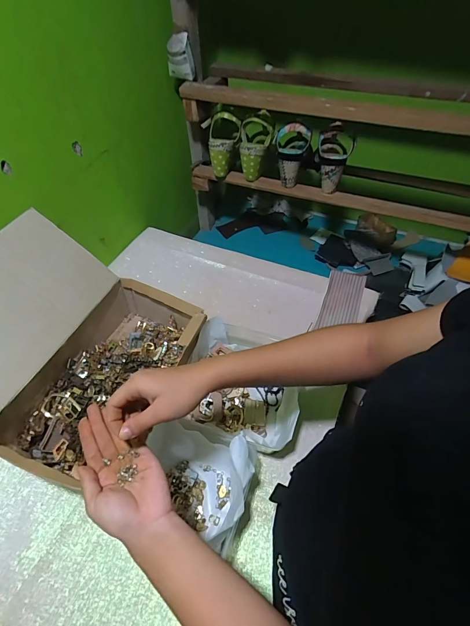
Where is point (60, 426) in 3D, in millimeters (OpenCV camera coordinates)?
(-278, 180, 527)

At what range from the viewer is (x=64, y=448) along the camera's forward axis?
530mm

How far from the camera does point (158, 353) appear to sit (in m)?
0.616

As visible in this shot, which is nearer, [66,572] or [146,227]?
[66,572]

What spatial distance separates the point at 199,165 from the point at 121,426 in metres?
0.777

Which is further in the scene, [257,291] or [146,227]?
[146,227]

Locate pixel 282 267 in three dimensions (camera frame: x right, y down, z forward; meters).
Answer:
(0.115, -0.109, 0.795)

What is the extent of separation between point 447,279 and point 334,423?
56.2cm

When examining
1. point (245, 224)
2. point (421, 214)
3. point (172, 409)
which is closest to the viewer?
point (172, 409)

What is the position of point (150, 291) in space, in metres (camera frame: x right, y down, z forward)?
(-0.163, -0.042, 0.636)

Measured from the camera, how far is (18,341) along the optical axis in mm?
530

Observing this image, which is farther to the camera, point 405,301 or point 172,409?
point 405,301

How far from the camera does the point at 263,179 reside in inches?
33.34

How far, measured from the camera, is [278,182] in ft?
2.748

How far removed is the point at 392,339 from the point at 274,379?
133 mm

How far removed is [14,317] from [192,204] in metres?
0.673

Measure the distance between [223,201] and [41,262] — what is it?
84.7 cm

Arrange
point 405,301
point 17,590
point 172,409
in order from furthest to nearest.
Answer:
point 405,301 > point 17,590 > point 172,409

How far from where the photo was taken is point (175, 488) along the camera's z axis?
501mm

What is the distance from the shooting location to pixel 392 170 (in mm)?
902

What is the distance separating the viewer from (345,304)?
728 mm

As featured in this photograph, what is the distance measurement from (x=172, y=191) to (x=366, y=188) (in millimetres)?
567

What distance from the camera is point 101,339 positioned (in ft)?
2.181
